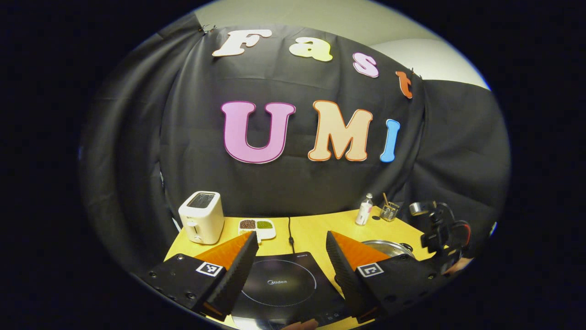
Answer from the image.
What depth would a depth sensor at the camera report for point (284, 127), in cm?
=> 57.5
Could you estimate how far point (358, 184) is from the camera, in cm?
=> 74.9
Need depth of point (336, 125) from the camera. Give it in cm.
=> 61.0
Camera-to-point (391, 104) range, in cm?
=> 64.6
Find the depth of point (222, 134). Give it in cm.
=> 53.4
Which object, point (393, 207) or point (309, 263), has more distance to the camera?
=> point (393, 207)
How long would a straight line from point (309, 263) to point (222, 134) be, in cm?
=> 61.1
